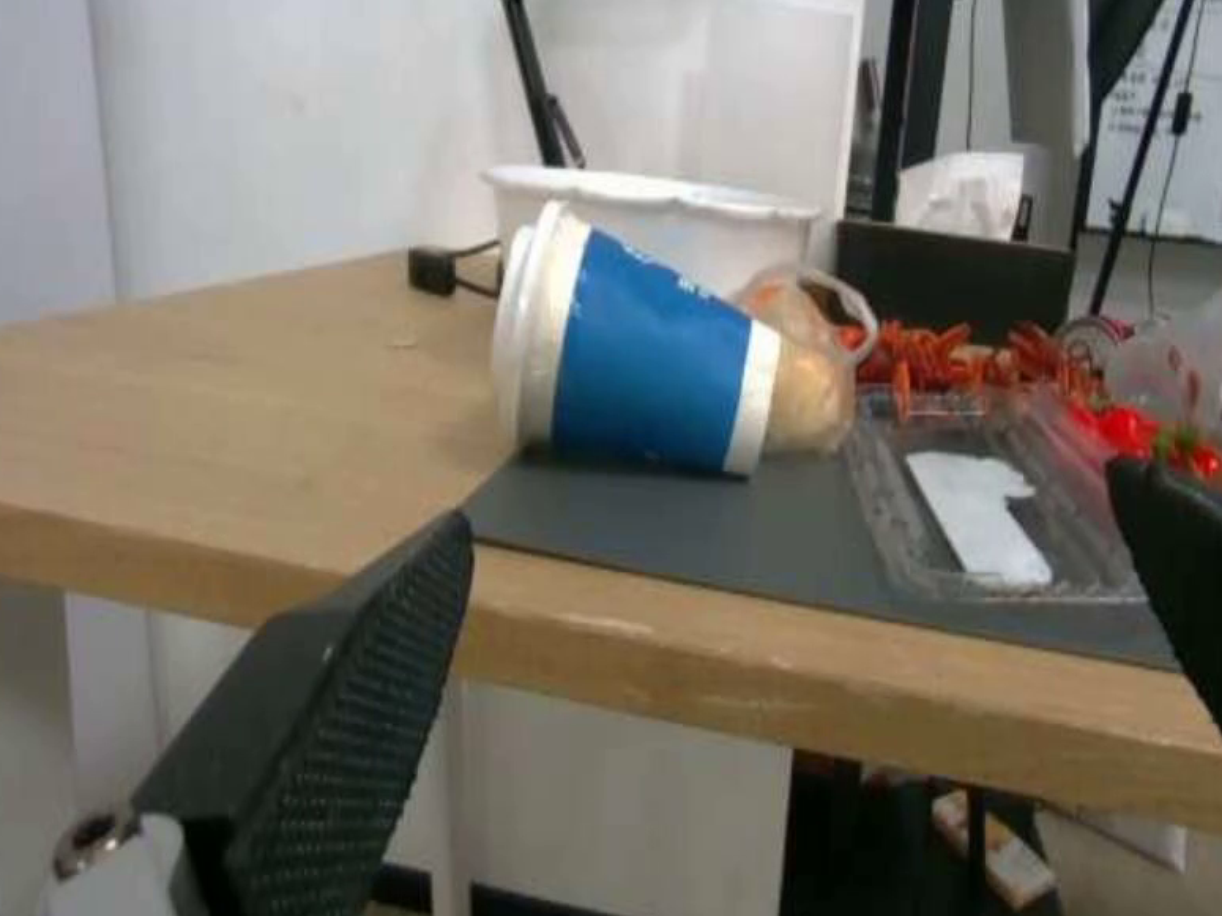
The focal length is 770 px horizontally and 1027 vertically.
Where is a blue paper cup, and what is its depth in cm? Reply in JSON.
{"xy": [623, 360], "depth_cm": 33.0}
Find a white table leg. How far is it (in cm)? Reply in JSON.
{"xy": [19, 719], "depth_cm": 39.7}
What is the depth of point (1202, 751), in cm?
22.3
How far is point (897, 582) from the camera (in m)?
0.277
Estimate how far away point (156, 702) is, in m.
1.066
